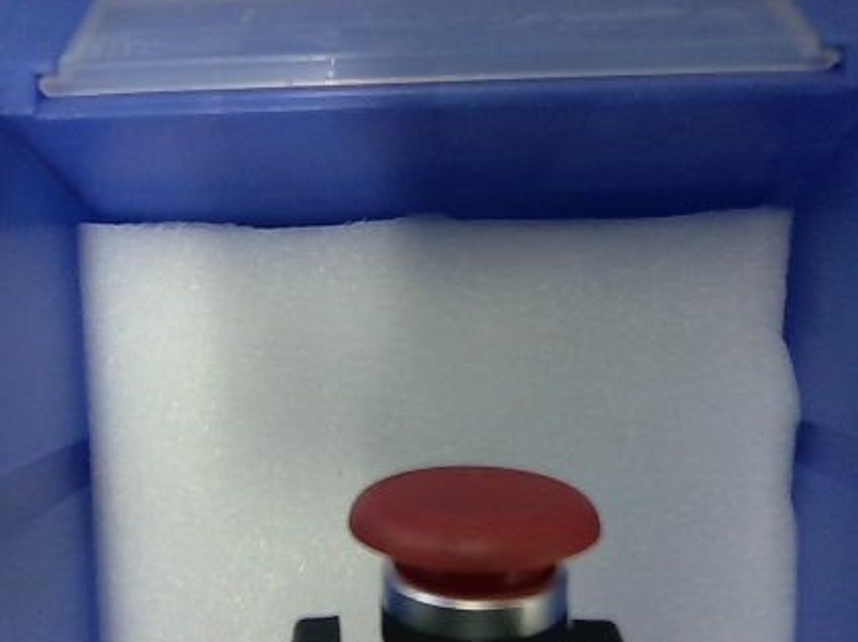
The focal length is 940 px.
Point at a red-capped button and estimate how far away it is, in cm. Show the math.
Pixel: (468, 533)
Edge pixels: (350, 523), (597, 540)
Size in the image = sqrt((597 - 350)^2 + (540 - 523)^2) = 248 px
Real size: about 3.9 cm
Distance = focal length * real size / size in the image = 940 * 3.9 / 248 = 14.8 cm
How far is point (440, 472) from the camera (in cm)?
16.8
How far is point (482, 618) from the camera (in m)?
0.139
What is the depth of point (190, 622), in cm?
23.4
